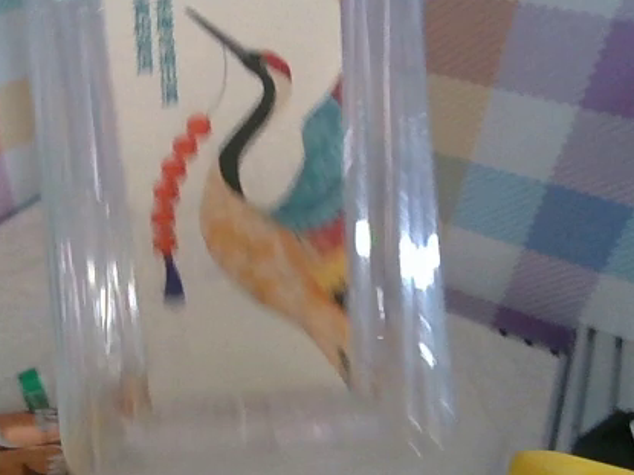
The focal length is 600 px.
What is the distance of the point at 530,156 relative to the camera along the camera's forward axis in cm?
68.4

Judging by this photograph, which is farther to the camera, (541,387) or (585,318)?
(585,318)

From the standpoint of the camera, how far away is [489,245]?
75.5 centimetres

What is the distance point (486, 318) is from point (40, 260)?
1.895 ft

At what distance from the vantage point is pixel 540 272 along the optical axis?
0.743 metres

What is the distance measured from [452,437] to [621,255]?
28.5cm

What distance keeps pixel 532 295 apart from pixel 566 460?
2.335 feet

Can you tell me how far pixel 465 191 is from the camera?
0.734 meters

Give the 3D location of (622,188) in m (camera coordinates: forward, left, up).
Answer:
(0.661, -0.314, 0.050)

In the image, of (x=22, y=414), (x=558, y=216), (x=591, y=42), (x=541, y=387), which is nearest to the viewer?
(x=22, y=414)

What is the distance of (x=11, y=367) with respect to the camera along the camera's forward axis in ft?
1.902

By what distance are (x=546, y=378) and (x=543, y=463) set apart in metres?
0.634

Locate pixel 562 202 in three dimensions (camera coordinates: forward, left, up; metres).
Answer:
(0.693, -0.268, 0.038)

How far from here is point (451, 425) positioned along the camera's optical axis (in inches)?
23.57

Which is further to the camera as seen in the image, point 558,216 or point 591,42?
point 558,216

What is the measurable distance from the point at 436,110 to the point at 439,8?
0.110 meters

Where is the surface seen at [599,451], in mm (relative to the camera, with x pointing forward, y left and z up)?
(437, -196, -150)

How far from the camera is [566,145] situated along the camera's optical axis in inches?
26.12

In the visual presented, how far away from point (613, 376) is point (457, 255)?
0.216 metres

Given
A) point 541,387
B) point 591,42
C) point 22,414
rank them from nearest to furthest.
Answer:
point 22,414 → point 591,42 → point 541,387

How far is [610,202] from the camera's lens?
2.207ft

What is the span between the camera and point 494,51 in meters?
0.649
